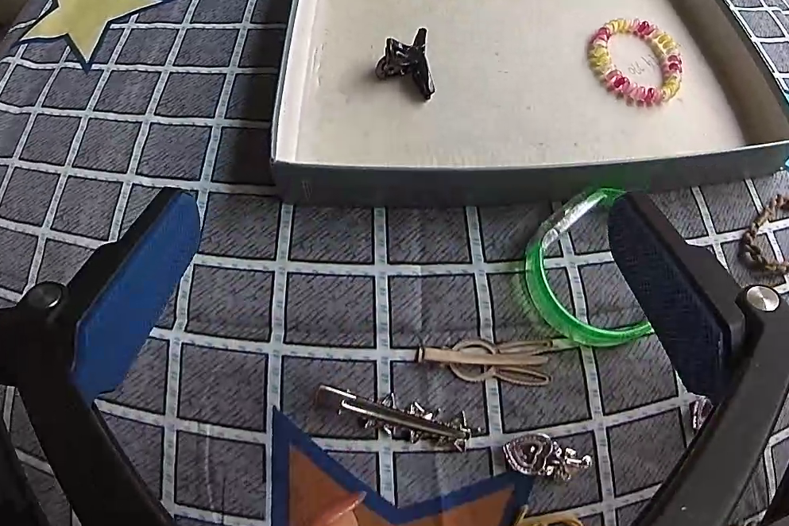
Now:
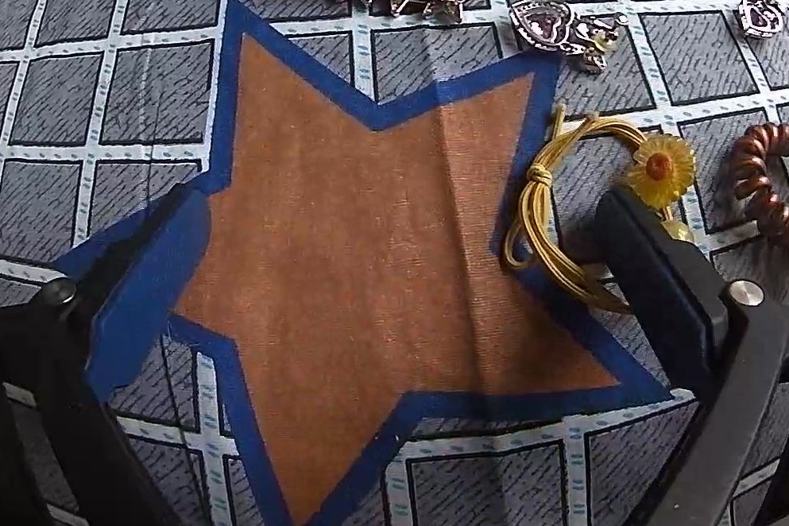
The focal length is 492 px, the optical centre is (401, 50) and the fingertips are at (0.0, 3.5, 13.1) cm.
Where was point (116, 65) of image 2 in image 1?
[178, 443]
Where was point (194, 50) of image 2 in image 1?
[248, 448]
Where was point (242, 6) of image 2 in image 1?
[286, 419]
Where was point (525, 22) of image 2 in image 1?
[514, 453]
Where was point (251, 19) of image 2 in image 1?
[295, 432]
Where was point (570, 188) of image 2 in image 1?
out of view
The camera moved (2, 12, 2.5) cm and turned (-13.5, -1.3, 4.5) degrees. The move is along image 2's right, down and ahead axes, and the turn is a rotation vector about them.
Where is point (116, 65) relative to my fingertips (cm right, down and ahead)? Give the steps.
Same point in image 1: (178, 443)
Lens distortion: too large to triangulate
Depth ~ 14.1 cm
Right of the camera ~ -9.3 cm
Down from the camera ~ 0.5 cm
From the fingertips = (right, down, depth) - fingertips = (-9.3, 0.5, 14.1) - (0.0, 3.5, 13.1) = (-9.3, -3.0, 1.0) cm
Between the fingers? no
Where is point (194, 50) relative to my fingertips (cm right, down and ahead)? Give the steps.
Same point in image 1: (248, 448)
Lens distortion: too large to triangulate
Depth ~ 14.3 cm
Right of the camera ~ -6.4 cm
Down from the camera ~ 0.0 cm
From the fingertips = (right, down, depth) - fingertips = (-6.4, 0.0, 14.3) - (0.0, 3.5, 13.1) = (-6.4, -3.5, 1.2) cm
Between the fingers? no
